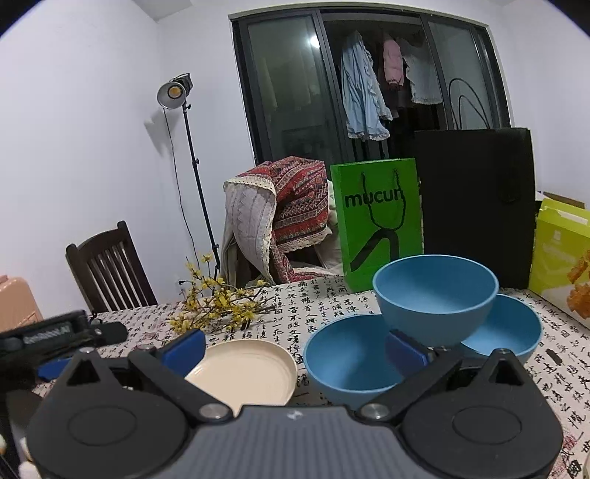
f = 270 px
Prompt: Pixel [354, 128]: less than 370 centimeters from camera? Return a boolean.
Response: True

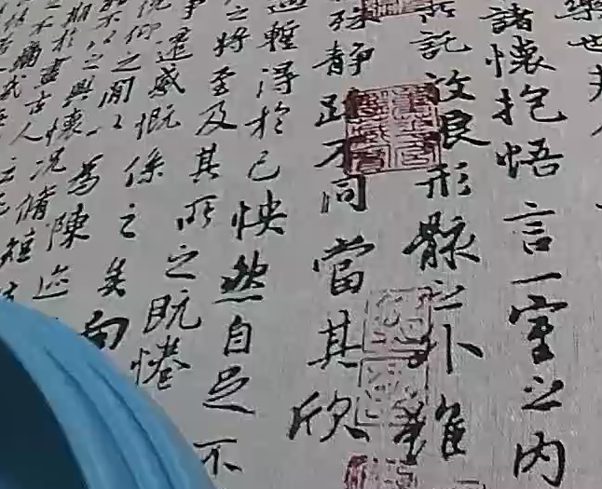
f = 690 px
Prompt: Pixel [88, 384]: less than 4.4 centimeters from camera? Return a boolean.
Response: False

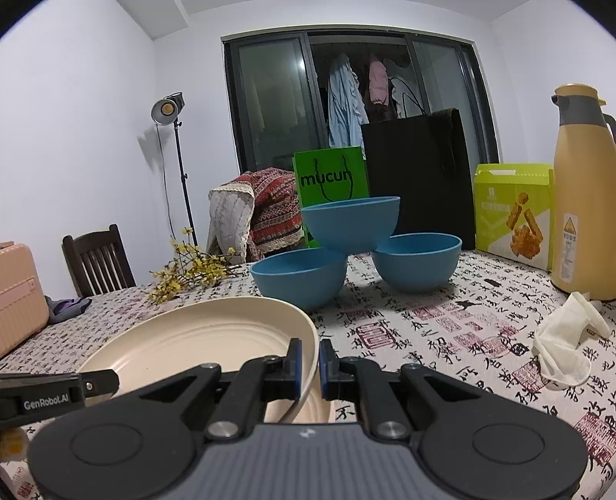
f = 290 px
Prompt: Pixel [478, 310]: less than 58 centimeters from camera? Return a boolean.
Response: True

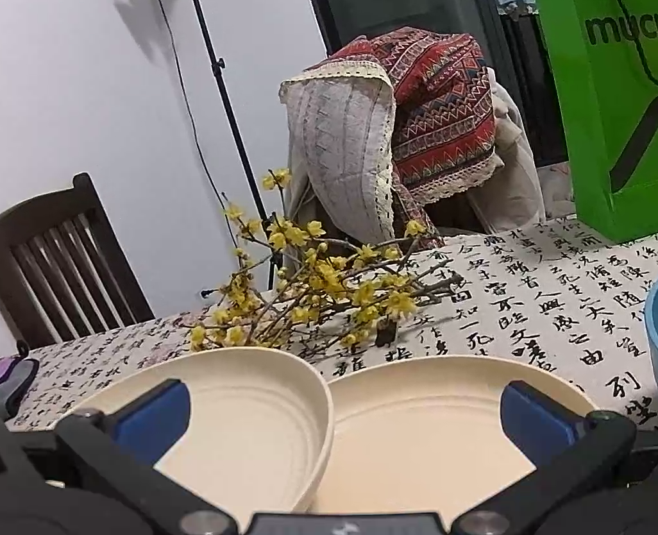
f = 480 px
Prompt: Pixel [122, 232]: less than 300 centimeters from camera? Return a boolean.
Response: True

